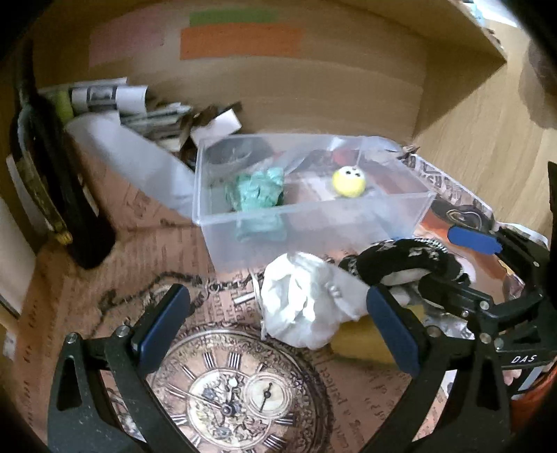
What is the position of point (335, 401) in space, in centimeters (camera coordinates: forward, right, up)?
(10.9, 4.0, -12.4)

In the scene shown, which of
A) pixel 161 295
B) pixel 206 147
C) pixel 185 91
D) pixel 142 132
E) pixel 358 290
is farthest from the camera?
pixel 185 91

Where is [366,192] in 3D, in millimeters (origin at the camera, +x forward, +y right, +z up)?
(332, 144, 55)

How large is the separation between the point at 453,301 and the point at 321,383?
0.11 metres

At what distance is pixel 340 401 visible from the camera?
0.357 ft

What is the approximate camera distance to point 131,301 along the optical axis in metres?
0.16

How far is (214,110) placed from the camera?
0.894 feet

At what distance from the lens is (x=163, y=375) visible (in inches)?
4.46

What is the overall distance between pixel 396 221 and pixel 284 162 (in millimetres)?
188

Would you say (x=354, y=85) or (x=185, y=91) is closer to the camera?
(x=185, y=91)

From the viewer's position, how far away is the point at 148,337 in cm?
6.0

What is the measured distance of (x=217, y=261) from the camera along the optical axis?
0.18 metres

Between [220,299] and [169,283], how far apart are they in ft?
0.18

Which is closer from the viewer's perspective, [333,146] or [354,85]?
[333,146]

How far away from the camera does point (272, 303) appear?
0.12 m

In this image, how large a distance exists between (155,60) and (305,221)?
35.4 cm

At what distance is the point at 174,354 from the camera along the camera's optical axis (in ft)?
0.42

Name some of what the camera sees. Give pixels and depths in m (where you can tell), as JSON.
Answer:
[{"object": "clear plastic box", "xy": [383, 223]}, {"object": "clock-print paper", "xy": [226, 390], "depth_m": 0.114}, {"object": "yellow sponge", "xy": [362, 341], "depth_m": 0.120}, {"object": "crumpled teal cloth", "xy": [258, 187], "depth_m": 0.237}, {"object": "black patterned cloth", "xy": [400, 259], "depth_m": 0.124}, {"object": "crumpled white cloth", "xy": [303, 299], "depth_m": 0.114}]
